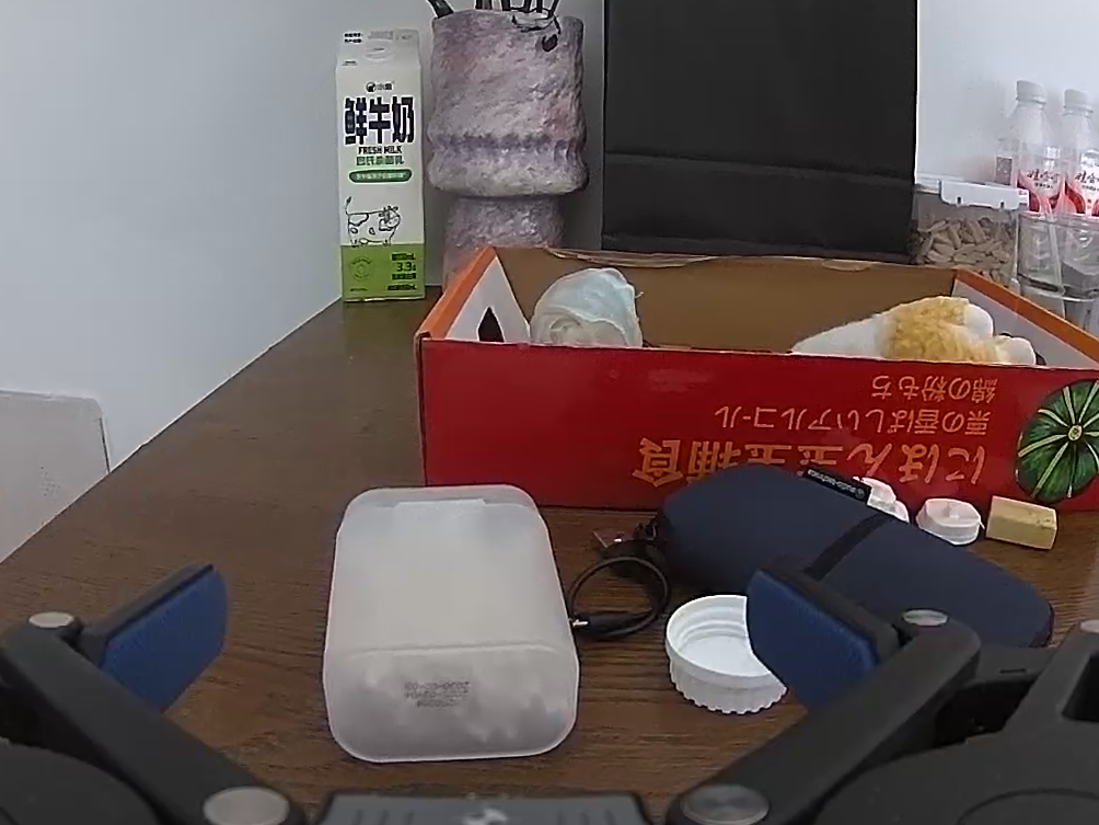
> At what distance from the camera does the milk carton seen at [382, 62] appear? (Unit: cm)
62.7 centimeters
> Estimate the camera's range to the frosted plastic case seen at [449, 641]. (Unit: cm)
18.7 centimeters
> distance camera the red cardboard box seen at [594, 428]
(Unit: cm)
31.1 centimeters
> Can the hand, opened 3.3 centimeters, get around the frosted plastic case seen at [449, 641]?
No
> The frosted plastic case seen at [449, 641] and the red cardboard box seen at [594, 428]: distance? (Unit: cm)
14.0 centimeters
